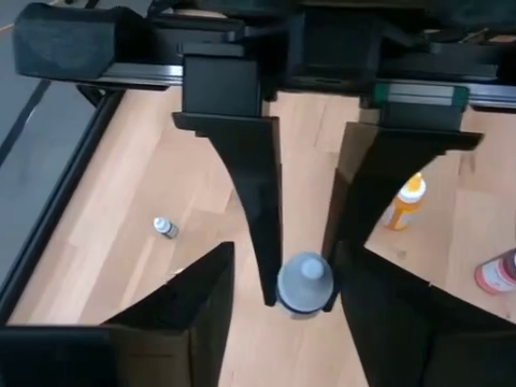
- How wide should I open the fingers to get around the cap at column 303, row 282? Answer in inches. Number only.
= 0.7
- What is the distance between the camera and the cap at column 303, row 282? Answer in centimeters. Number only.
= 10.6
